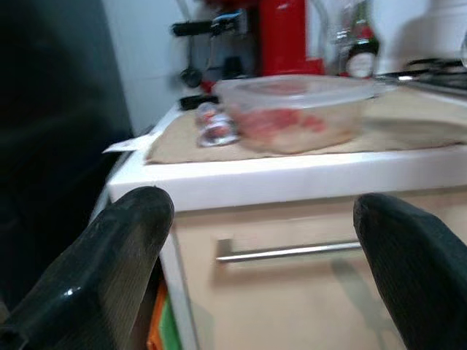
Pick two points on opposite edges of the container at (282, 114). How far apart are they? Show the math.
Real span: about 14.5 cm
Endpoints: (228, 114), (361, 114)
Span in the image = 361 - 228 = 133 px
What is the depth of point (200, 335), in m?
0.373
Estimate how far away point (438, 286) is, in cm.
6.2
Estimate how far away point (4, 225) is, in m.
0.292
